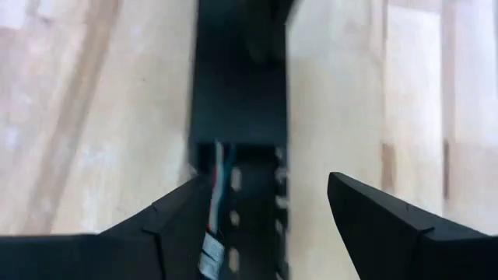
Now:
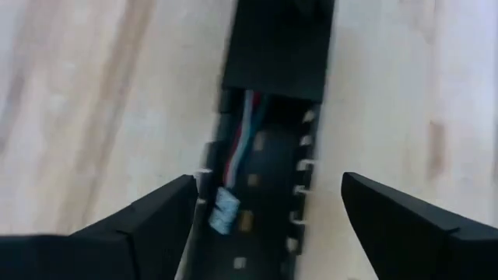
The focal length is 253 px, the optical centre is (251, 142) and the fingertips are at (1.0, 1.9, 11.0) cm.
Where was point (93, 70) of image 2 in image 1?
[50, 104]
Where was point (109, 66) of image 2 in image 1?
[66, 99]
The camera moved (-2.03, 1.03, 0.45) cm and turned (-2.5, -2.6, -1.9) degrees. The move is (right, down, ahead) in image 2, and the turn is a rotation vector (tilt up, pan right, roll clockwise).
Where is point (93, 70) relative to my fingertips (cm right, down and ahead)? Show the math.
Same point in image 1: (50, 104)
Lens distortion: small
Corrected for the turn = (50, 104) rotated by (2.5, 2.6, 1.9) degrees = (68, 88)
Parallax in x = 68 - 93 = -25 px
Pixels from centre = 68 - 251 = -183 px
Depth = (focal length * move right - pixels from centre * move ahead) / parallax = (253 * (-2.03) - (-183) * 0.45) / (-25) = (-513.59 - (-82.35)) / (-25) = -431.24 / (-25) = 17.2 cm
Right of the camera = (x - centre x) * depth / focal length = (93 - 251) * 17.2 / 253 = -10.7 cm
Down from the camera = (y - centre y) * depth / focal length = (70 - 142) * 17.2 / 253 = -4.9 cm
Offset = (right, down, depth) - fingertips = (-10.7, -4.9, 17.2) - (1.0, 1.9, 11.0) = (-11.7, -6.8, 6.2) cm
Would the fingertips close on that exact spot? no
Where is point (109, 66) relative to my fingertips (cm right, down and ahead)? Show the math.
Same point in image 1: (66, 99)
Lens distortion: small
Corrected for the turn = (66, 99) rotated by (2.5, 2.6, 1.9) degrees = (83, 83)
Parallax in x = 83 - 109 = -26 px
Pixels from centre = 83 - 251 = -168 px
Depth = (focal length * move right - pixels from centre * move ahead) / parallax = (253 * (-2.03) - (-168) * 0.45) / (-26) = (-513.59 - (-75.6)) / (-26) = -437.99 / (-26) = 16.8 cm
Right of the camera = (x - centre x) * depth / focal length = (109 - 251) * 16.8 / 253 = -9.4 cm
Down from the camera = (y - centre y) * depth / focal length = (66 - 142) * 16.8 / 253 = -5.0 cm
Offset = (right, down, depth) - fingertips = (-9.4, -5.0, 16.8) - (1.0, 1.9, 11.0) = (-10.4, -6.9, 5.8) cm
Would the fingertips close on that exact spot? no
